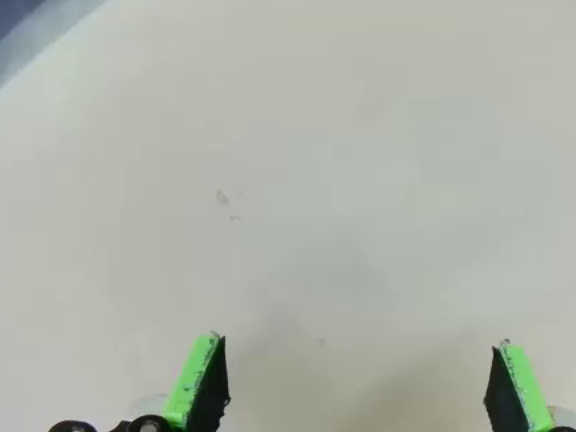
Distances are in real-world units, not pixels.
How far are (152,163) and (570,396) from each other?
25.8 centimetres

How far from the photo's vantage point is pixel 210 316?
0.819ft

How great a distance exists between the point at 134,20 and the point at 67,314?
18.8 centimetres

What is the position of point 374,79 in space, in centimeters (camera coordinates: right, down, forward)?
(4.5, -7.3, 24.6)

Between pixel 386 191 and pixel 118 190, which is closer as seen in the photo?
pixel 386 191

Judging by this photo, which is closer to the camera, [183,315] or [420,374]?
[420,374]

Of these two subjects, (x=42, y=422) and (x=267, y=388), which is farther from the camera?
(x=42, y=422)

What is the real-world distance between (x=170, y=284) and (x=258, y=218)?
6.1cm

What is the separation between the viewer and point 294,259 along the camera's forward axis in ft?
0.799

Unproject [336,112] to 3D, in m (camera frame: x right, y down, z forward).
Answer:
(0.025, -0.054, 0.248)

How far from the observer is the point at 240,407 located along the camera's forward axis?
24.0 cm

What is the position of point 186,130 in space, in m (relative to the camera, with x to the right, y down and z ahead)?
(-0.058, -0.049, 0.267)

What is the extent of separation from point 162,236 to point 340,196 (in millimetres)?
100

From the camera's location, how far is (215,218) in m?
0.256

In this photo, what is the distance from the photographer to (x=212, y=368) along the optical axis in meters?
0.125

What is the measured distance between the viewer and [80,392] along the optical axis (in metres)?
0.263

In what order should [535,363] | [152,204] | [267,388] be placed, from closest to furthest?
[535,363] → [267,388] → [152,204]

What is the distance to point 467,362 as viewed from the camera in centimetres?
21.7

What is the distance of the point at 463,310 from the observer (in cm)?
22.1

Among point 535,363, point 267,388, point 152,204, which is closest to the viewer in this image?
point 535,363

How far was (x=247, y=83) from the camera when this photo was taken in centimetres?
26.2

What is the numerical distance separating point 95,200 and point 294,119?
12.8 centimetres

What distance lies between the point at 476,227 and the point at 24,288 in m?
0.273
